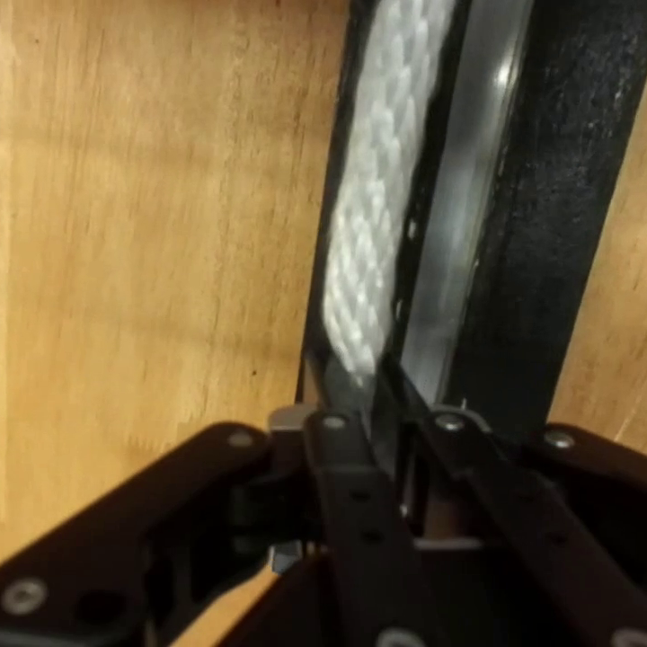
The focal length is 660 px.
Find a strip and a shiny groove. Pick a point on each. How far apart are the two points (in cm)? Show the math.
Strip: at (566, 172), depth ≈ 15.6 cm
Shiny groove: at (464, 189), depth ≈ 16.2 cm
Difference across the image ≈ 2.2 cm
Depth difference = 16.2 - 15.6 = 0.6 cm
Straight-line distance = √(difference across the image² + depth difference²) = √(2.2² + 0.6²) = 2.3 cm
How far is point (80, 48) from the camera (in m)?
0.226
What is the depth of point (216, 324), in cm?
25.0
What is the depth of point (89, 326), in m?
0.262
